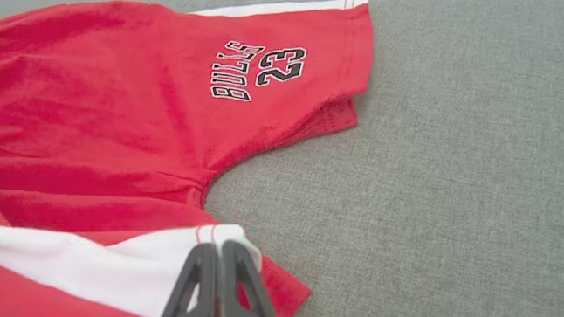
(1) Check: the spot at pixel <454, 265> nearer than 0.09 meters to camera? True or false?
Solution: False
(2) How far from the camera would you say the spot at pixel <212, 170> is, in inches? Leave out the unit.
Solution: 9.5
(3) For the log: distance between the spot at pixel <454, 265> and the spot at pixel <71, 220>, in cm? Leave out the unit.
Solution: 19.4
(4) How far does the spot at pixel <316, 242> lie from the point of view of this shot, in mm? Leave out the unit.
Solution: 216
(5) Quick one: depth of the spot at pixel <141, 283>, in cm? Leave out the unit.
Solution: 12.4
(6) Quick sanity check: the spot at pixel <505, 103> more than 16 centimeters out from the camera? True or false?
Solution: True
